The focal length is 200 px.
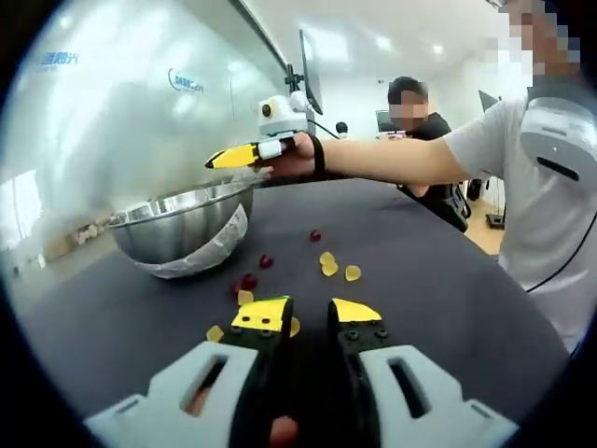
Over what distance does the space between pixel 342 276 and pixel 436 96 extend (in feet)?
13.648

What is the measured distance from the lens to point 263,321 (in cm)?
8.5

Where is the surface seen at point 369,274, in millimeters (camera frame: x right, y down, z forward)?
(65, 57, 183)

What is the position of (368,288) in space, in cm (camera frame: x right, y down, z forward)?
(5.8, 6.4, 16.3)

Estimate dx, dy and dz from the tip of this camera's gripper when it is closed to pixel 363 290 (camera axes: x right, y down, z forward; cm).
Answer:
(5.5, 1.5, 3.8)

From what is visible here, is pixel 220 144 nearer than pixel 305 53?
No

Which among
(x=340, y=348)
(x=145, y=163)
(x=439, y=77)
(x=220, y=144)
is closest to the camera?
(x=340, y=348)

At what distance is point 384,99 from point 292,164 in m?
3.657

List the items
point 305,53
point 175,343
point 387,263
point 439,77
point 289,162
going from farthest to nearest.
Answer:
point 439,77, point 305,53, point 289,162, point 387,263, point 175,343

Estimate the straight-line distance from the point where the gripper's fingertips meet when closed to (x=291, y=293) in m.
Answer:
0.054

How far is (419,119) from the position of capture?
2.482 feet

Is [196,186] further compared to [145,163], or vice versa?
[196,186]

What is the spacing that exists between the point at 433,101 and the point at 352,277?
161.66 inches

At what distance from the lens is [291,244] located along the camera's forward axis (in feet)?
0.911

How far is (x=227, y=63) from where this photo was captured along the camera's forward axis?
871 millimetres

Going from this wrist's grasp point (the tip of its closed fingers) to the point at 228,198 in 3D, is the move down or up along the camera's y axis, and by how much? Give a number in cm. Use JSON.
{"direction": "up", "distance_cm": 6.8}

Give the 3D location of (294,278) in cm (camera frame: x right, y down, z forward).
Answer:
(-1.1, 6.3, 19.6)

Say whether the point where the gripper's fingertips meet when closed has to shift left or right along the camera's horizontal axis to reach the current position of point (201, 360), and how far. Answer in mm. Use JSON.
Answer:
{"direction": "left", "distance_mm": 34}

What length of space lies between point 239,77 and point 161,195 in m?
1.002

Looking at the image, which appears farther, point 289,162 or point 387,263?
point 289,162

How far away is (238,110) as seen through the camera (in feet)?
3.593

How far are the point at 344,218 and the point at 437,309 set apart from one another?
244mm

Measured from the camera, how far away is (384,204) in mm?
400

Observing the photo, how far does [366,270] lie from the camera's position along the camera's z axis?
0.192 metres

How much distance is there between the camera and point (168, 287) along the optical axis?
0.614 feet

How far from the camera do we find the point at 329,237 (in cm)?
28.2

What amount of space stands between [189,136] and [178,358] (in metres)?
0.852
